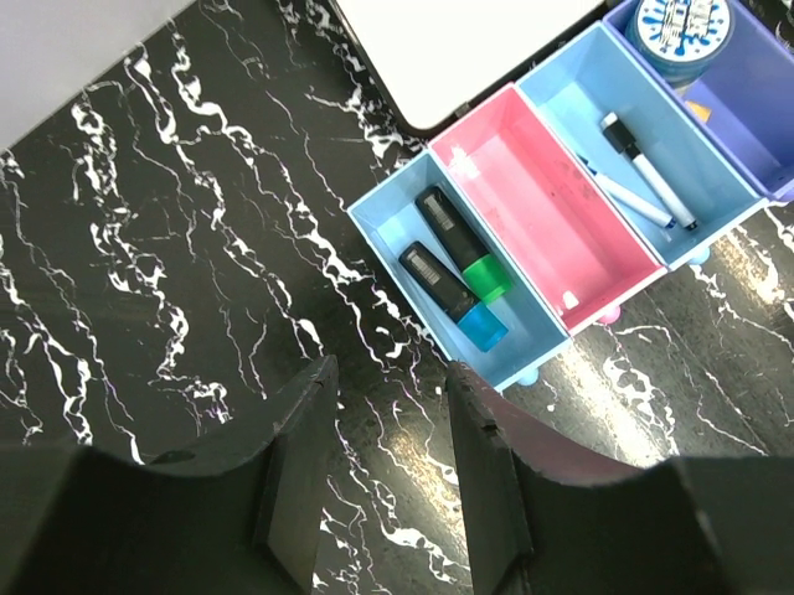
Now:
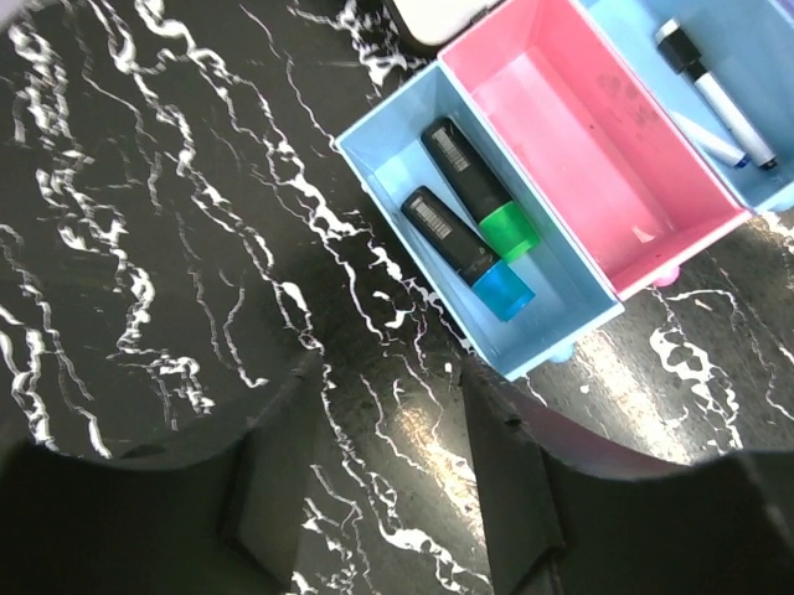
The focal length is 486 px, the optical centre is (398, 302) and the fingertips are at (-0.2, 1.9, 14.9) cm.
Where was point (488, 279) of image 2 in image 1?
[470, 317]
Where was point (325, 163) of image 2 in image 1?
[336, 220]
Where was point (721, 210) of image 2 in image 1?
[646, 265]
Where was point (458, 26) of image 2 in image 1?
[444, 116]
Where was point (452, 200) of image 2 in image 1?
[440, 253]
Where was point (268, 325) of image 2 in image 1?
[287, 356]
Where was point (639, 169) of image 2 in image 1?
[590, 228]
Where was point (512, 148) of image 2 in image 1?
[487, 213]
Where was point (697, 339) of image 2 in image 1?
[641, 365]
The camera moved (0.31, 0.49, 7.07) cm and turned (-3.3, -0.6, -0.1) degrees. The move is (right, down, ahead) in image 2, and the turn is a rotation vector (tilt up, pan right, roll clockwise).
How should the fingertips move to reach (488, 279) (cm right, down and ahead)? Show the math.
Match in image 1: (470, 317)
Lens distortion: small
With the camera's turn undone = (470, 317) rotated by (3.3, 0.6, 0.1) degrees = (475, 289)
Parallax in x = 475 - 488 = -13 px
Pixels from centre = 475 - 398 = 77 px
Depth = (focal length × move right - pixels from centre × move ahead) / parallax = (486 × 0.31 - 77 × 7.07) / (-13) = (150.66 - 544.39) / (-13) = -393.73 / (-13) = 30.3 cm
Right of the camera = (x - centre x) × depth / focal length = (488 - 398) × 30.3 / 486 = 5.6 cm
Down from the camera = (y - centre y) × depth / focal length = (279 - 302) × 30.3 / 486 = -1.4 cm
Offset = (right, down, depth) - fingertips = (5.6, -1.4, 30.3) - (-0.2, 1.9, 14.9) = (5.8, -3.3, 15.4) cm
Would the fingertips close on that exact spot? no
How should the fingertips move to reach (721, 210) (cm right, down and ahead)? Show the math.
Match in image 1: (646, 265)
Lens distortion: small
With the camera's turn undone = (646, 265) rotated by (3.3, 0.6, 0.1) degrees = (654, 237)
Parallax in x = 654 - 721 = -67 px
Pixels from centre = 654 - 398 = 256 px
Depth = (focal length × move right - pixels from centre × move ahead) / parallax = (486 × 0.31 - 256 × 7.07) / (-67) = (150.66 - 1809.92) / (-67) = -1659.26 / (-67) = 24.8 cm
Right of the camera ≈ 16.7 cm
Down from the camera ≈ -4.8 cm
Offset = (right, down, depth) - fingertips = (16.7, -4.8, 24.8) - (-0.2, 1.9, 14.9) = (16.9, -6.7, 9.9) cm
Would the fingertips close on that exact spot? no
